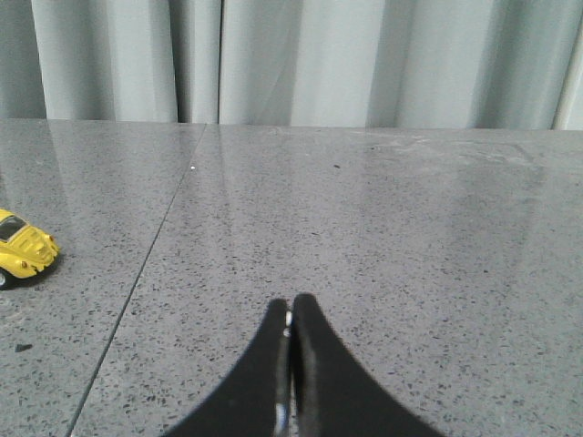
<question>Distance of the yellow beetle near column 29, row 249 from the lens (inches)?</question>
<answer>11.1</answer>
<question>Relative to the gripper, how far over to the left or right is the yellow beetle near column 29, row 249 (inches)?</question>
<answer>left by 6.5</answer>
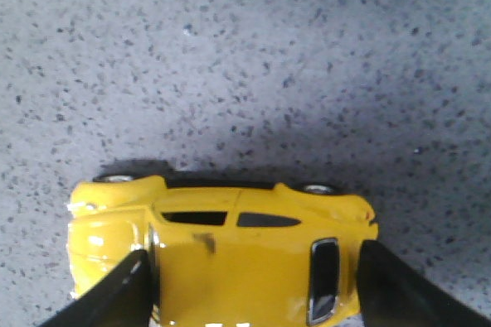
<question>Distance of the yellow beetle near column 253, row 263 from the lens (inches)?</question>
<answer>4.4</answer>
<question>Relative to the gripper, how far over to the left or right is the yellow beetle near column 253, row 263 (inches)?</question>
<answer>left by 0.1</answer>
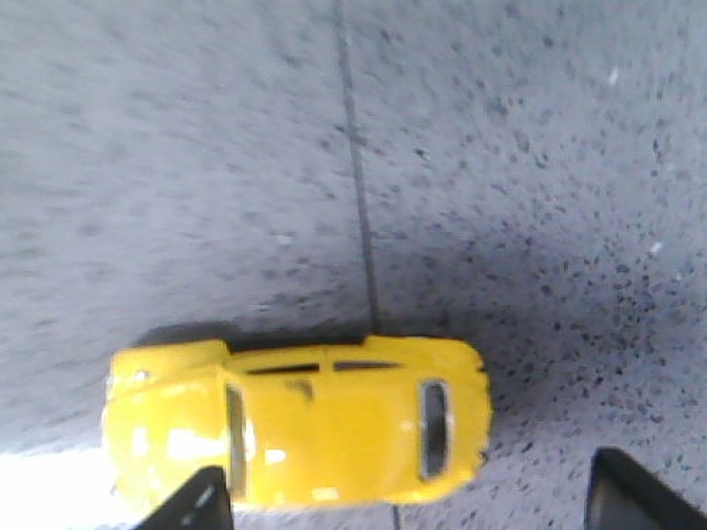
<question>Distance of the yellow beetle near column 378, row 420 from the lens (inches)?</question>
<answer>6.5</answer>
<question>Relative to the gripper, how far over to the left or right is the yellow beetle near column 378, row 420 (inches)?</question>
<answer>left by 0.4</answer>
